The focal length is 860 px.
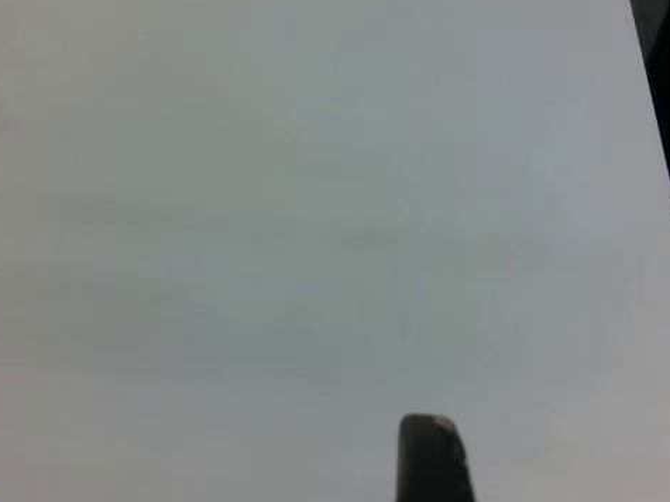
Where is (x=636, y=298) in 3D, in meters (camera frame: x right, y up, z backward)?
(0.181, -0.028, -0.532)

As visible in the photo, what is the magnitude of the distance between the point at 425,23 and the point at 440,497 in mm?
558

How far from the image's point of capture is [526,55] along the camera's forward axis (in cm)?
62.0

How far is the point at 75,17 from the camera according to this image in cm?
57.9

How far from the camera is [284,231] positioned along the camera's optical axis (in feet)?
1.704

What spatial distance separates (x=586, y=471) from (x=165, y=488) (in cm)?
22.3

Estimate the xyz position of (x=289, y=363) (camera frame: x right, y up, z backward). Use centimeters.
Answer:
(-2.5, -6.3, -47.8)

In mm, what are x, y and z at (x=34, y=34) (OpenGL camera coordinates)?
(-201, 145, -567)

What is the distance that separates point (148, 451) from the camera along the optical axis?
0.442 metres

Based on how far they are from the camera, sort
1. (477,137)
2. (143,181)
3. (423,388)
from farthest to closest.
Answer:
(477,137), (143,181), (423,388)

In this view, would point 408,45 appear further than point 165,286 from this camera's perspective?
Yes

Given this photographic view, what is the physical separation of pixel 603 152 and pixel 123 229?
31.8cm

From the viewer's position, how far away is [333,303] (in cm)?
50.1

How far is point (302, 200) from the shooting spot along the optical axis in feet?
1.748

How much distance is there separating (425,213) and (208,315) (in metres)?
0.153

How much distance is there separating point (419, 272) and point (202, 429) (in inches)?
6.30

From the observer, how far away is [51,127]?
533 millimetres

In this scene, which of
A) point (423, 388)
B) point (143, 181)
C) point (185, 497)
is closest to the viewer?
point (185, 497)

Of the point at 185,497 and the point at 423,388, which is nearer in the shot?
the point at 185,497

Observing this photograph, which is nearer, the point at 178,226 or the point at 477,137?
the point at 178,226

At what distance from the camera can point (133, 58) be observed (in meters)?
0.569

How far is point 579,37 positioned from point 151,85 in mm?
310

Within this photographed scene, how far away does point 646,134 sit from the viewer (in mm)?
599
